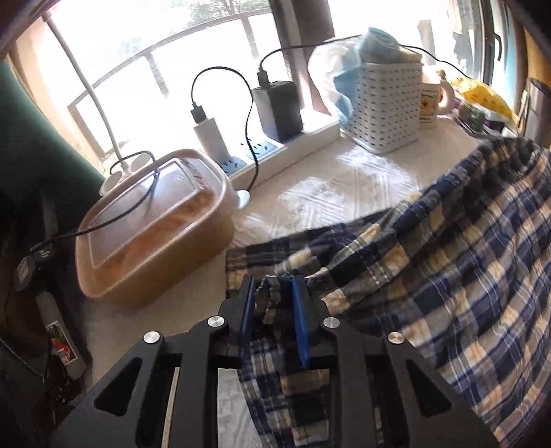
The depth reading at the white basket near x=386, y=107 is 7.0 inches.
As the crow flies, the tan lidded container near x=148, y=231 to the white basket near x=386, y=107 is 10.1 inches.
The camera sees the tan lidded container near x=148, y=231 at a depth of 5.6 inches.
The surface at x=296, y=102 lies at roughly 8.2 inches from the camera.
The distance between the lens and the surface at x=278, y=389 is 4.1 inches.
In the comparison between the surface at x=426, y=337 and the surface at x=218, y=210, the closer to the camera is the surface at x=426, y=337.
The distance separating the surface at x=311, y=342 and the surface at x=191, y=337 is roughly 1.8 inches.
